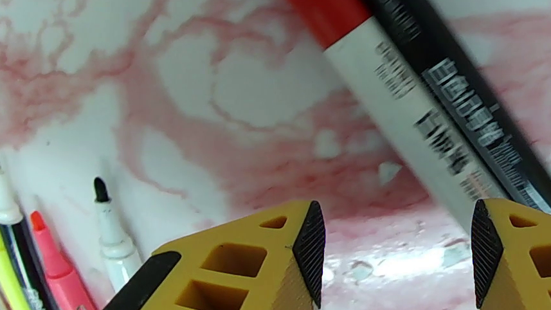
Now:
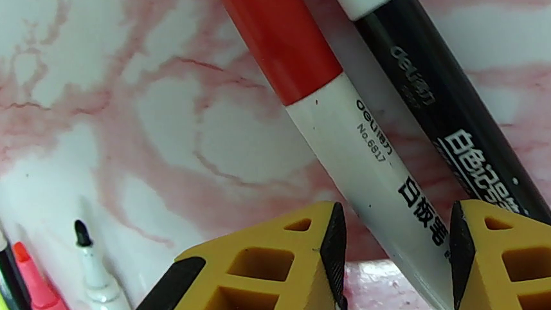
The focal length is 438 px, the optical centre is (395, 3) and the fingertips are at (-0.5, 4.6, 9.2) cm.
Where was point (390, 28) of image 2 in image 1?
out of view
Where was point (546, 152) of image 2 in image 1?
[522, 93]
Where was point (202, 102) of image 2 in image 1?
[218, 55]
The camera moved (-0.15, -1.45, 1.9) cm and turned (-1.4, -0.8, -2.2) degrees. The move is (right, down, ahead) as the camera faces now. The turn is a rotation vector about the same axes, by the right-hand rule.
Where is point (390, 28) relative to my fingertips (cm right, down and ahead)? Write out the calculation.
Same point in image 1: out of view, so can't triangulate
Estimated depth ≈ 8.9 cm
Right of the camera = (x - centre x) * depth / focal length = (390 - 395) * 8.9 / 438 = -0.1 cm
Down from the camera = (y - centre y) * depth / focal length = (28 - 3) * 8.9 / 438 = 0.5 cm
Offset = (right, down, depth) - fingertips = (-0.1, 0.5, 8.9) - (-0.5, 4.6, 9.2) = (0.4, -4.1, -0.3) cm
Would closing now pinch that exact spot? no
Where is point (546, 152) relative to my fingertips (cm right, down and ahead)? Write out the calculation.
Same point in image 1: (522, 93)
Lens distortion: too large to triangulate
Estimated depth ≈ 10.6 cm
Right of the camera ≈ 4.0 cm
Down from the camera ≈ 4.0 cm
Offset = (right, down, depth) - fingertips = (4.0, 4.0, 10.6) - (-0.5, 4.6, 9.2) = (4.5, -0.6, 1.4) cm
Would closing now pinch that exact spot? maybe
